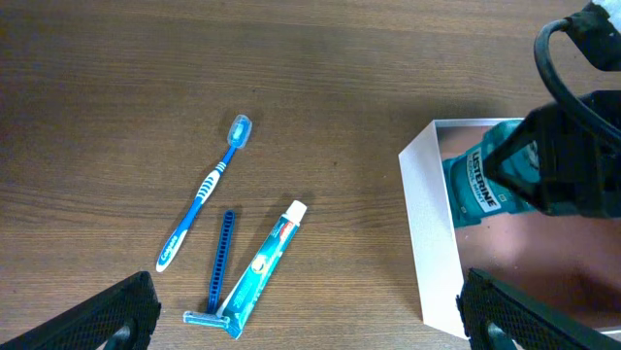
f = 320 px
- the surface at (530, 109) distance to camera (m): 0.42
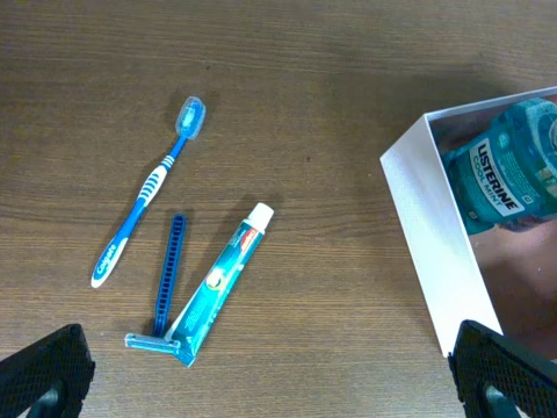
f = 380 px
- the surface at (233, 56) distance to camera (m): 0.38
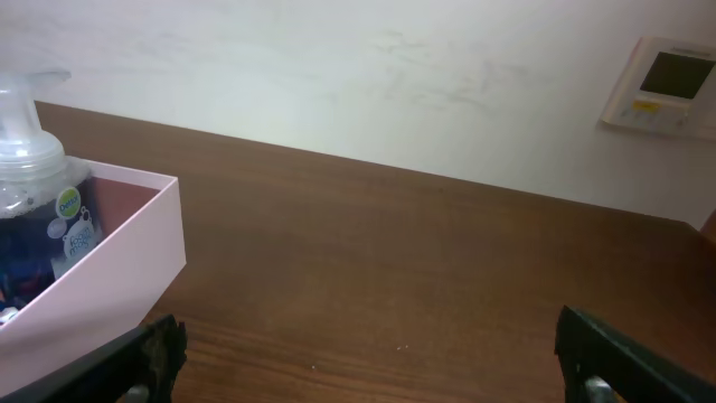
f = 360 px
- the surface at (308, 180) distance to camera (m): 0.54
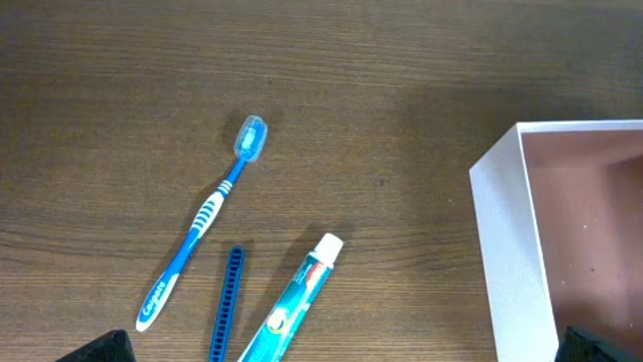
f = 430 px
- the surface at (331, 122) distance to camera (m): 0.39
